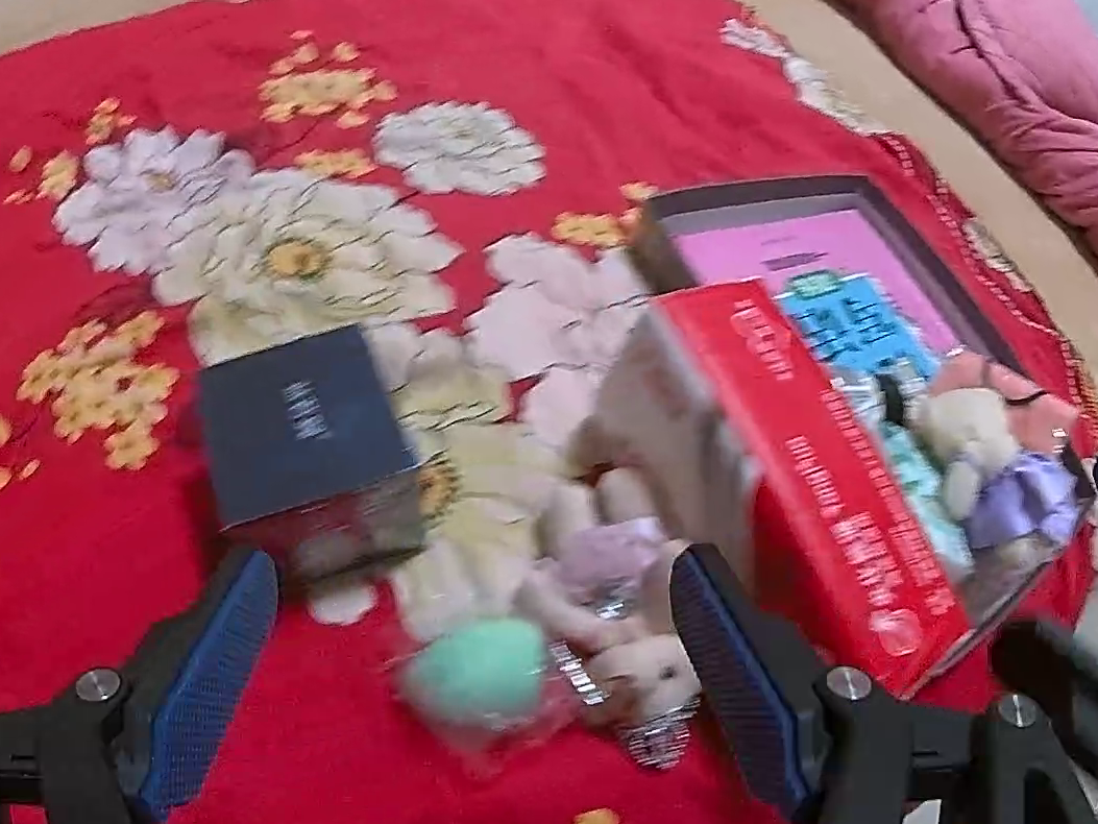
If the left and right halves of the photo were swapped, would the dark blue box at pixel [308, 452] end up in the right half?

Yes.

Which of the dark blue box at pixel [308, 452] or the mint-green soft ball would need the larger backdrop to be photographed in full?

The dark blue box.

